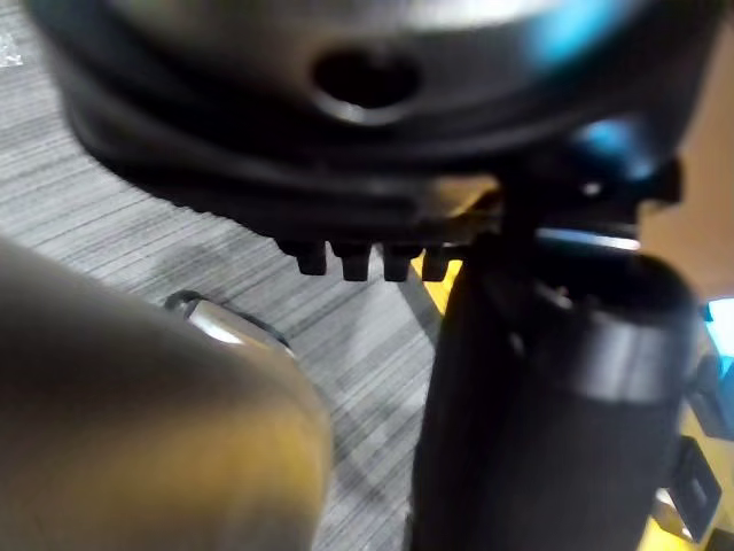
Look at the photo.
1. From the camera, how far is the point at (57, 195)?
Approx. 20.1 inches.
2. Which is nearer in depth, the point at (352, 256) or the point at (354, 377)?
The point at (352, 256).
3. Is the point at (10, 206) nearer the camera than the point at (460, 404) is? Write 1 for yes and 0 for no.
0
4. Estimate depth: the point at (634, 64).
Approx. 1.5 inches.
